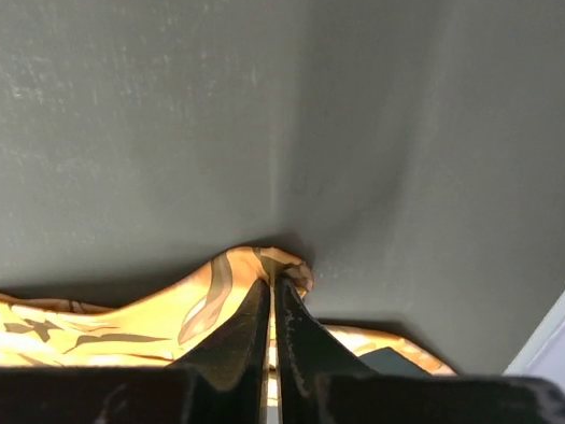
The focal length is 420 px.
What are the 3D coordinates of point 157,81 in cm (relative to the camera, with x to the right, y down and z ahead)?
(-3.1, -3.3, 10.7)

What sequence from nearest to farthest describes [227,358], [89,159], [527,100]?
[227,358] → [527,100] → [89,159]

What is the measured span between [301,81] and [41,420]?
0.296 feet

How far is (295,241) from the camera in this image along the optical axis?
137mm

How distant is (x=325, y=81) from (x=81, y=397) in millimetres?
89

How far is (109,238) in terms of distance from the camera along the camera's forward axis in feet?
0.472

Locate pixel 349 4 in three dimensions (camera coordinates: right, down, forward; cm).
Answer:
(1.4, -4.5, 9.3)

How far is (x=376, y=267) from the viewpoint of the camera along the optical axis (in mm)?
141

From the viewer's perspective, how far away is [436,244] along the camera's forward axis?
132mm

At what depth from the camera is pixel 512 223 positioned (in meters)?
0.125

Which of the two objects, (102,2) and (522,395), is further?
(102,2)

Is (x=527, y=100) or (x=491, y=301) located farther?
(x=491, y=301)

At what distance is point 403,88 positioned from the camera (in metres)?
0.103

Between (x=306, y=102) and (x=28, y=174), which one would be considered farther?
(x=28, y=174)

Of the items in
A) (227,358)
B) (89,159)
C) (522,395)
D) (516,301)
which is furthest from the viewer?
(516,301)

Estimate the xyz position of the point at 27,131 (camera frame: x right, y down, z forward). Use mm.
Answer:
(-72, -23, 120)

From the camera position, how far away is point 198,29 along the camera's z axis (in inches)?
3.89

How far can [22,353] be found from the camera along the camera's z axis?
0.177m

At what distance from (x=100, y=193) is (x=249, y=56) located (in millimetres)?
65

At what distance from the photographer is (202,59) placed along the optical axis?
10.3 cm

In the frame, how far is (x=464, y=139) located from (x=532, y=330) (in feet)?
0.299

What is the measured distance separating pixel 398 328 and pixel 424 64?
0.334 ft

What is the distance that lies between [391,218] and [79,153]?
94mm
